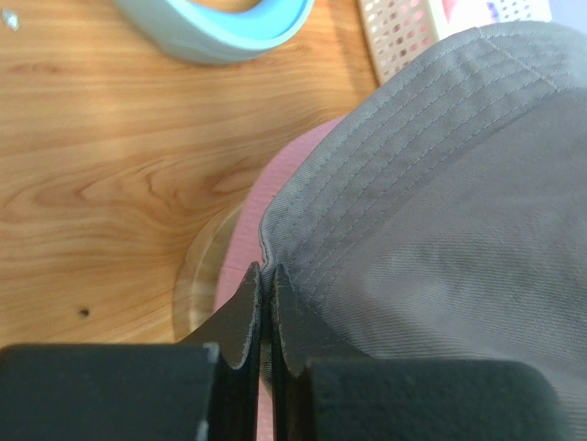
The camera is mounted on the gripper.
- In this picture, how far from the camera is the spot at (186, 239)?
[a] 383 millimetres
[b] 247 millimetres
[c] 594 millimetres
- [b] 247 millimetres
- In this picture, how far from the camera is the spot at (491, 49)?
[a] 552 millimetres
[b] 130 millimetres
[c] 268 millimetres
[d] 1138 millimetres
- [b] 130 millimetres
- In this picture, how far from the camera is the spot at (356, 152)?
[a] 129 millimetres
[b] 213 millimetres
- [a] 129 millimetres
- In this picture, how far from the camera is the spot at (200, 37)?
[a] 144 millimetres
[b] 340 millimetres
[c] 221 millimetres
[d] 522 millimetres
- [c] 221 millimetres
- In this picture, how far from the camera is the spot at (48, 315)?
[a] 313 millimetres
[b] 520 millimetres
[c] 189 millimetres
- [c] 189 millimetres
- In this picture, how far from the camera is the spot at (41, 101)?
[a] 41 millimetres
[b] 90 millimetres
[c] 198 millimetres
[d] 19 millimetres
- [c] 198 millimetres
